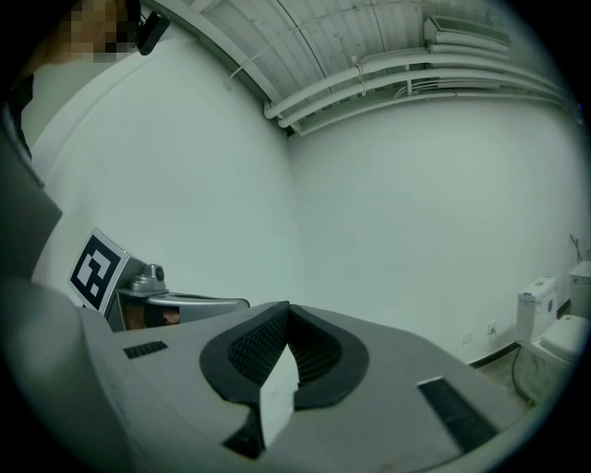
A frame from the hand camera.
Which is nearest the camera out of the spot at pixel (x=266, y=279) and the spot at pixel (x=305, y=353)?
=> the spot at pixel (x=305, y=353)
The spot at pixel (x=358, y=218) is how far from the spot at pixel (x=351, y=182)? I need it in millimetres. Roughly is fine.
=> 324 mm
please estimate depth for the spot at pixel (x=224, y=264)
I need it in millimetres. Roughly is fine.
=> 559 mm
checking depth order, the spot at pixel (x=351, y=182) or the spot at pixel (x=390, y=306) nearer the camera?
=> the spot at pixel (x=390, y=306)
